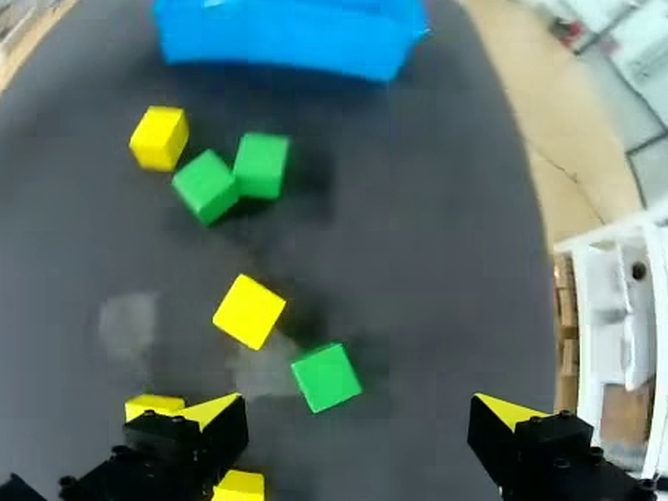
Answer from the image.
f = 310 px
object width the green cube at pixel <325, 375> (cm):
2.8
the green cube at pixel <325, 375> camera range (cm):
15.5
